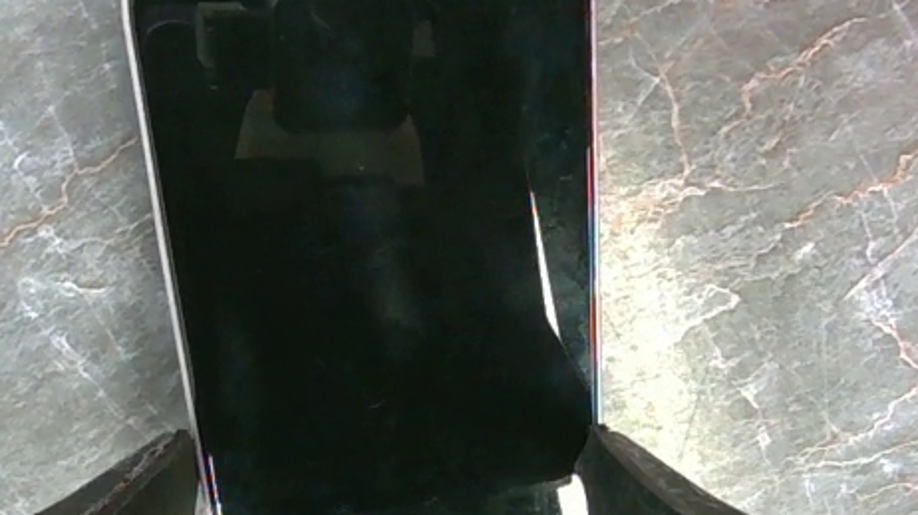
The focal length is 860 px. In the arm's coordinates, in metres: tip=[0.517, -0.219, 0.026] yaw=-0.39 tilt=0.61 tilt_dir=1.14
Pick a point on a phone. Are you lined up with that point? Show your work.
Phone: pixel (362, 38)
Going straight down, the gripper lands at: (392, 438)
Gap right in the picture ≈ -0.005 m
Gap up in the picture ≈ 0.067 m
Picture right, in the arm's axes = (cos(yaw), sin(yaw)) = (cos(-0.39), sin(-0.39)) = (0.925, -0.380)
Picture up, in the arm's axes = (-sin(yaw), cos(yaw)) = (0.380, 0.925)
Move = gap right * picture right + gap up * picture up = -0.005 * (0.925, -0.380) + 0.067 * (0.380, 0.925) = (0.021, 0.064) m
Goal = tip + move = (0.517, -0.219) + (0.021, 0.064) = (0.538, -0.155) m
Distance to move = sqrt(0.021^2 + 0.064^2) = 0.067 m
Lined up (within 0.02 m)? 0.067 >= 0.02, so no
